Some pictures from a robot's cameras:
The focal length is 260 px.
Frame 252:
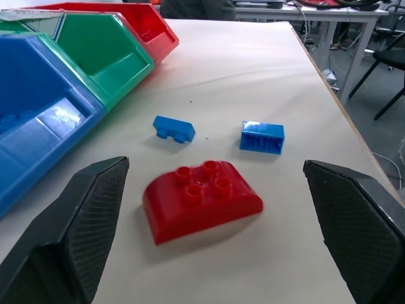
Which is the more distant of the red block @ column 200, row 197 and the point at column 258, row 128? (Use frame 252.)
The point at column 258, row 128, I'd say.
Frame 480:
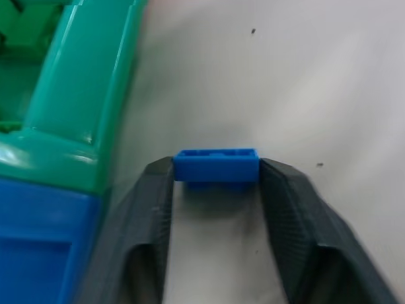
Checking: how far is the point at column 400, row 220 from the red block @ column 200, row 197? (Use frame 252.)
I get 0.085m.
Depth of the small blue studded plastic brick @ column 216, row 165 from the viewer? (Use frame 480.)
0.100m.
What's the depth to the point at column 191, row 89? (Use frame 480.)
0.128m or so.
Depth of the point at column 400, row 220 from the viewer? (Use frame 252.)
I'd estimate 0.062m.
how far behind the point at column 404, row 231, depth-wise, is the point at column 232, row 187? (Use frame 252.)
Roughly 0.083m farther from the camera.
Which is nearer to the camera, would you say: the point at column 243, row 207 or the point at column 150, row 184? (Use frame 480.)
Looks like the point at column 150, row 184.
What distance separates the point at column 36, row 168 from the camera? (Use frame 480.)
The point at column 36, row 168 sits about 0.078m away.
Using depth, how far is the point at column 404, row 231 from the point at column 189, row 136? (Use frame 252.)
approx 0.163m
